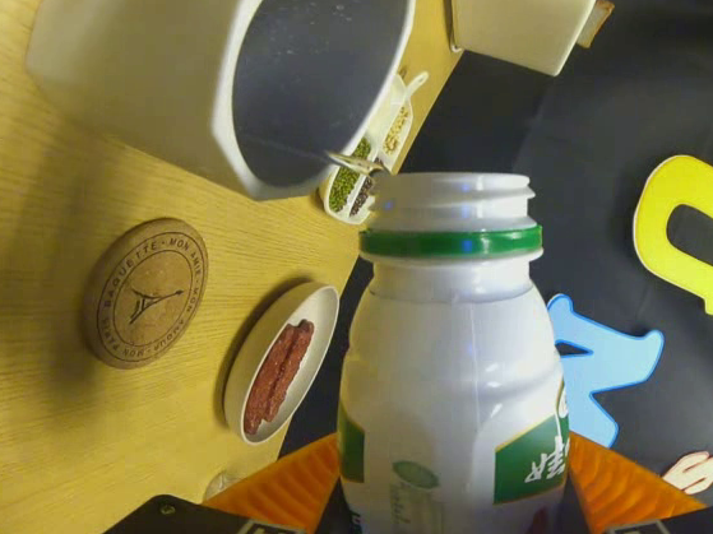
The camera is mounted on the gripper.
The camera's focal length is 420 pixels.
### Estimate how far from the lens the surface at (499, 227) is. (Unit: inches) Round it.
Around 3 in

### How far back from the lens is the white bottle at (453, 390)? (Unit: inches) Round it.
Around 3 in

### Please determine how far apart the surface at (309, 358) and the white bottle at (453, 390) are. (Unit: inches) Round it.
Around 15 in

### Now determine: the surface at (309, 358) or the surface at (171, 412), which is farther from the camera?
The surface at (309, 358)

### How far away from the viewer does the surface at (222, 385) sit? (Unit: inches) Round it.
Around 13 in

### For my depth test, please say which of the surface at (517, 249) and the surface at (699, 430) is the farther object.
The surface at (699, 430)

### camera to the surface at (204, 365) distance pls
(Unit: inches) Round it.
Around 11 in

